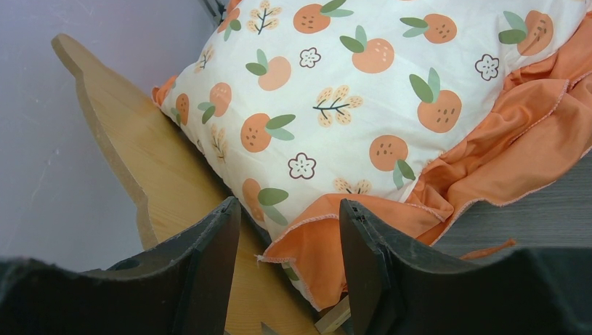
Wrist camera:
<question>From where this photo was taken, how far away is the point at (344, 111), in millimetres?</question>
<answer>264 mm</answer>
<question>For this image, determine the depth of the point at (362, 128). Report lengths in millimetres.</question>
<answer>259 mm</answer>
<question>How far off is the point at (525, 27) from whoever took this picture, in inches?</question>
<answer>10.7 in</answer>
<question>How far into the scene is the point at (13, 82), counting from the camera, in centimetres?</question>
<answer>31.4 cm</answer>
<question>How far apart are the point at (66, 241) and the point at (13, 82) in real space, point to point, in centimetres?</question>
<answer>17.7 cm</answer>
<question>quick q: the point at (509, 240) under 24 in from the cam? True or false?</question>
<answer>True</answer>
